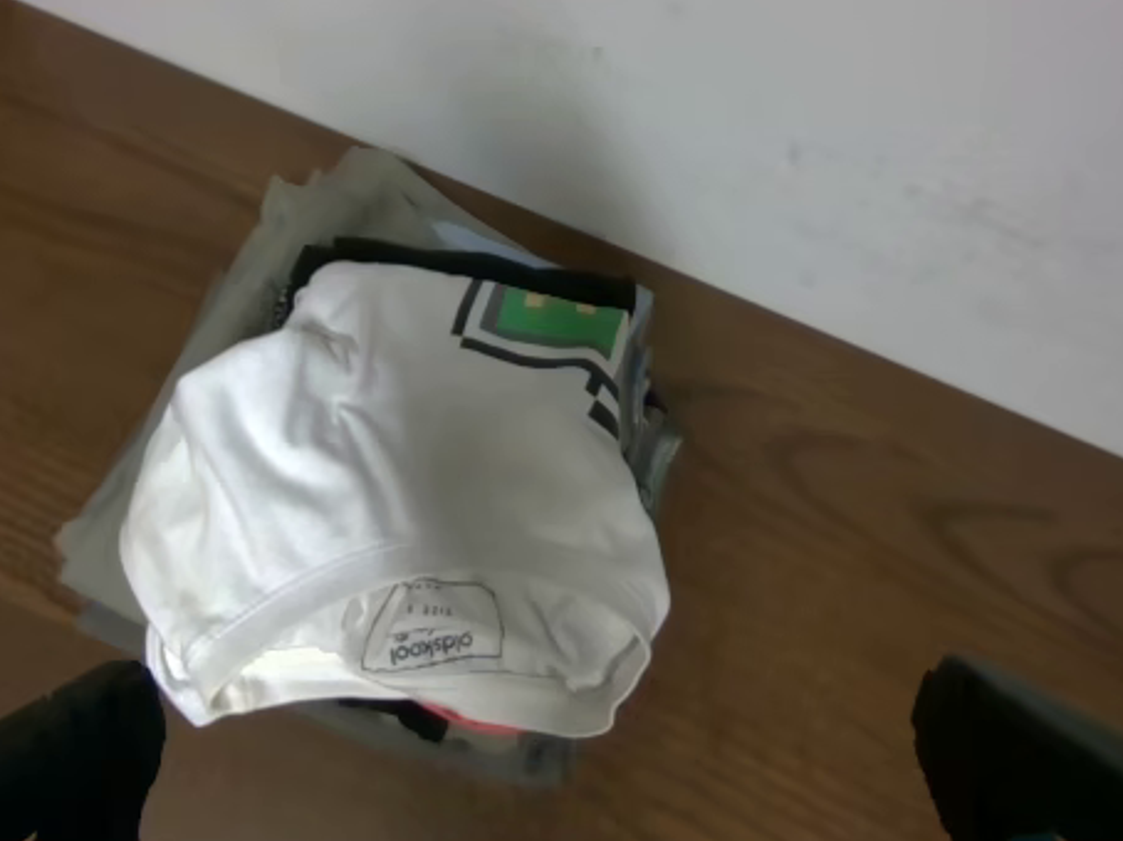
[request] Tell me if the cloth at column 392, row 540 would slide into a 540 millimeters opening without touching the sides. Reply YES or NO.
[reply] YES
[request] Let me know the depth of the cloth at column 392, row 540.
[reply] The depth is 13.1 inches.
